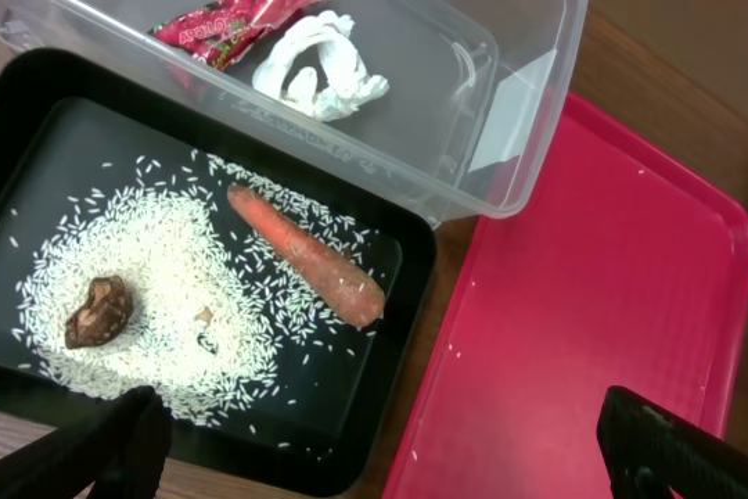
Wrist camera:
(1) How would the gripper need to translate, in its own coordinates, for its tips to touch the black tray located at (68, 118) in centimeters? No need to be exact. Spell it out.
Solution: left: twenty centimetres, up: two centimetres and forward: twenty-two centimetres
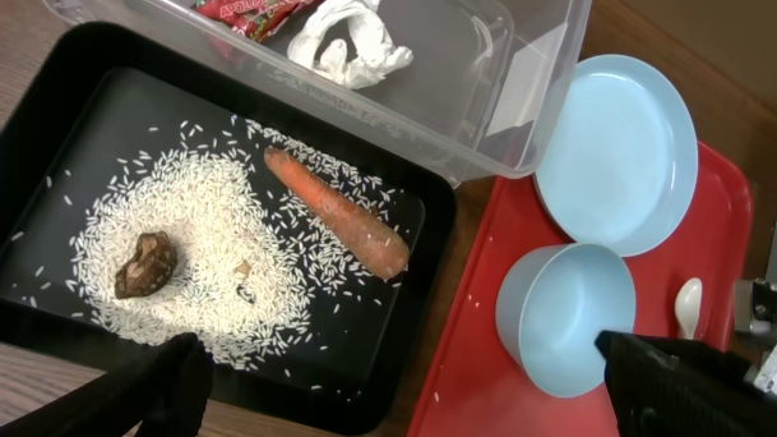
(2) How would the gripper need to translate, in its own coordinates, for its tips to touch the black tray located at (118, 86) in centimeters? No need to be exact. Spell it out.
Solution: left: twenty centimetres, up: two centimetres and forward: twenty-two centimetres
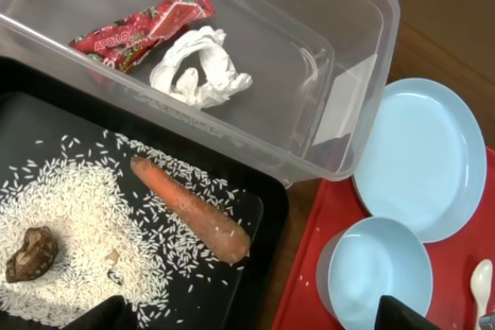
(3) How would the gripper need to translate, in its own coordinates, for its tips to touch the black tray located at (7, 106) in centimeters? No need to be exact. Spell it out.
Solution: left: twenty centimetres, up: one centimetre and forward: twenty-one centimetres
